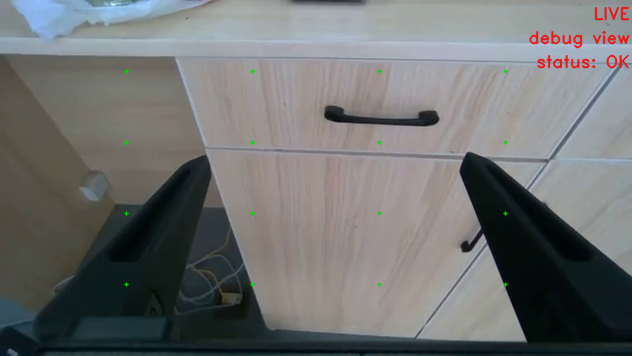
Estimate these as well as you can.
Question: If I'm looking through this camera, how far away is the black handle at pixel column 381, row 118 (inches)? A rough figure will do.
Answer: 15 in.

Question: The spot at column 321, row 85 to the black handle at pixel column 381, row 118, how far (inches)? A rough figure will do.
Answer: 3 in.

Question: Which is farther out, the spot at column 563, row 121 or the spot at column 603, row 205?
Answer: The spot at column 603, row 205.

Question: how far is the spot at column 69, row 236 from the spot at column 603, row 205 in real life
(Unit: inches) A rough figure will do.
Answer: 62 in.

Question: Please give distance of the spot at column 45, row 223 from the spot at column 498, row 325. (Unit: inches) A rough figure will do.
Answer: 59 in.

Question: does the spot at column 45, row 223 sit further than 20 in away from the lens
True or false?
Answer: True.

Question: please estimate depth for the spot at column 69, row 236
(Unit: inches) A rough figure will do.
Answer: 47 in.

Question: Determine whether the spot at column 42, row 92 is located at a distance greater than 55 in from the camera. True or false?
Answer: False.

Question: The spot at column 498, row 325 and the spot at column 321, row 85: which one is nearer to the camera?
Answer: The spot at column 321, row 85.

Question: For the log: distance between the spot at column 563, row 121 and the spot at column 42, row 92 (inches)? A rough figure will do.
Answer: 53 in.

